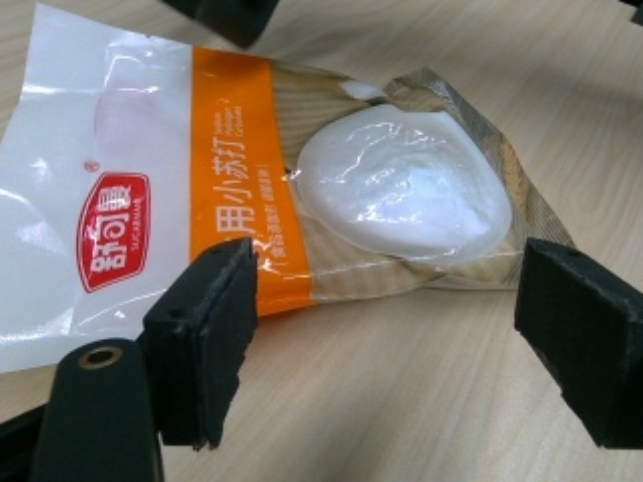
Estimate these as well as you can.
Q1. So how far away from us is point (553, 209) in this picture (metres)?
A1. Estimated at 0.201 m.

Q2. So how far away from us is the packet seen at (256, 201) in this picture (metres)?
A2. Estimated at 0.158 m.

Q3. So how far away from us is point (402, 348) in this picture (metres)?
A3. Estimated at 0.152 m.

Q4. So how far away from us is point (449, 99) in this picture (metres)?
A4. Estimated at 0.209 m.

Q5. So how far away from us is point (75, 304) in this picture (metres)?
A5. Estimated at 0.133 m.

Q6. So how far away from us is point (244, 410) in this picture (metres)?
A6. Estimated at 0.135 m.

